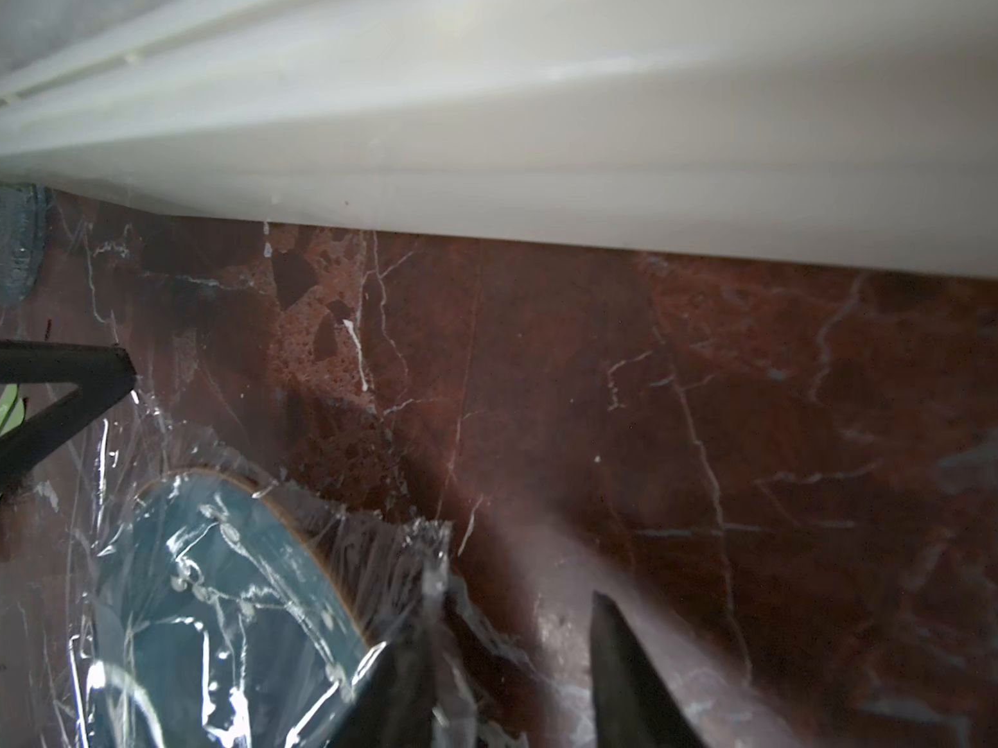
Robot, is the plastic wrap at pixel <244, 594> under 4.1 centimetres from your finger tips? (yes/no)
No
